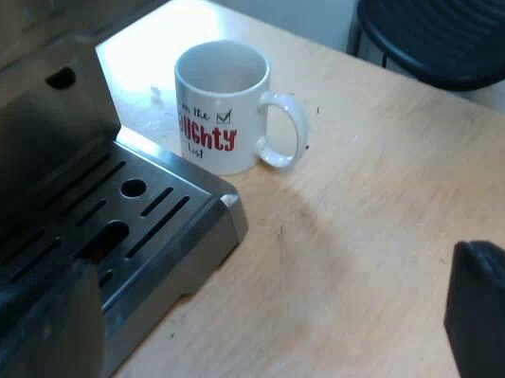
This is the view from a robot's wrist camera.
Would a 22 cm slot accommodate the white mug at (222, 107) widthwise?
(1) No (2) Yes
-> (2) Yes
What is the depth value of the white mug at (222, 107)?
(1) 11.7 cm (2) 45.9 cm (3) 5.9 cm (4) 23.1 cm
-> (2) 45.9 cm
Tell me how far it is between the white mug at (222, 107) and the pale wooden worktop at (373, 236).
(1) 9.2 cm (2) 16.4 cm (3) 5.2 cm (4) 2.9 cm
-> (2) 16.4 cm
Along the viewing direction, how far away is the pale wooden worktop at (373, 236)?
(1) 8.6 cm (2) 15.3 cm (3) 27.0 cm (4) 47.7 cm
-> (4) 47.7 cm
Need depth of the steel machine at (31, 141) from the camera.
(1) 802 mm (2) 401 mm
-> (2) 401 mm
